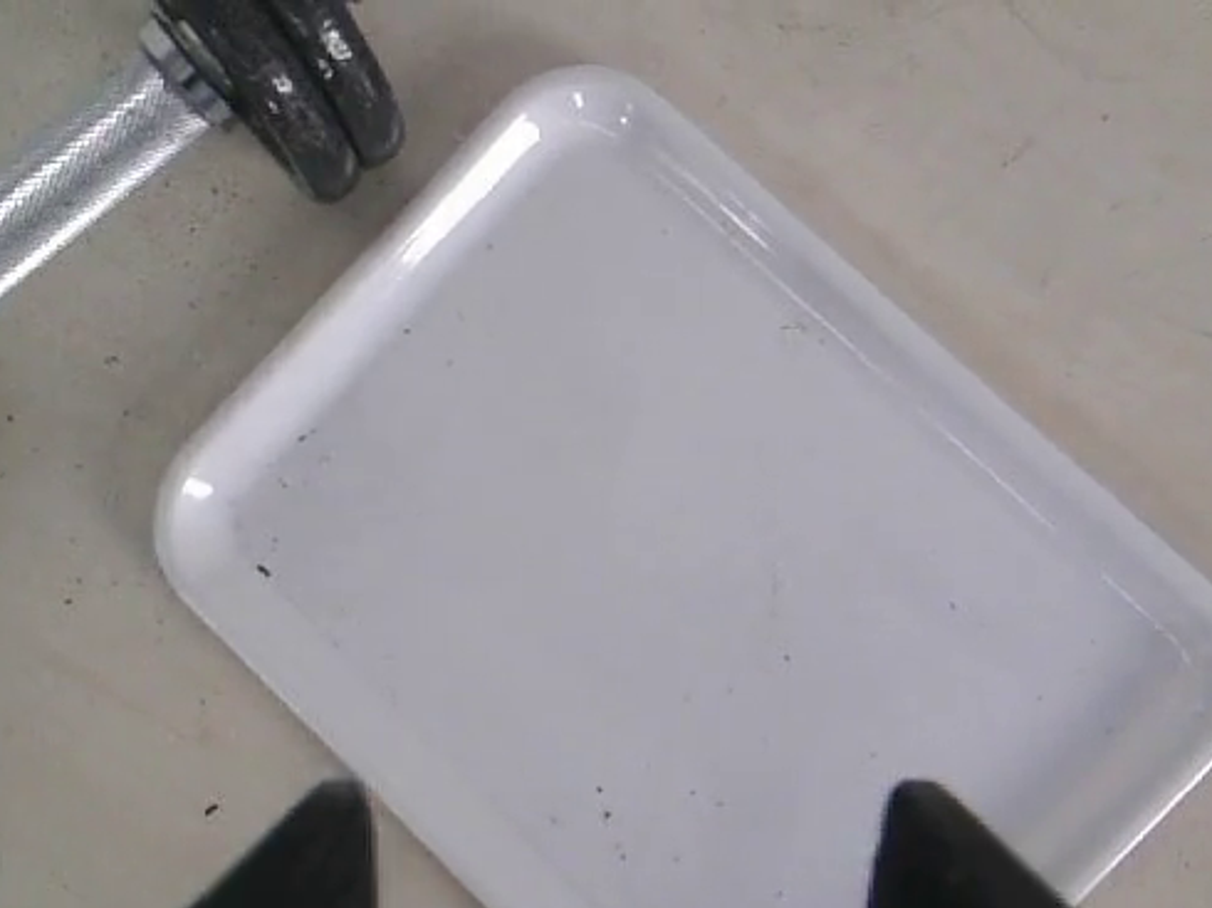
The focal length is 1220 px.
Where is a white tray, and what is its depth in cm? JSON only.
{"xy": [622, 533], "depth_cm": 33.9}
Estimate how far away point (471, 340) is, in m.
0.346
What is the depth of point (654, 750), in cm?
33.6
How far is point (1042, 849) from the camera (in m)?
0.321
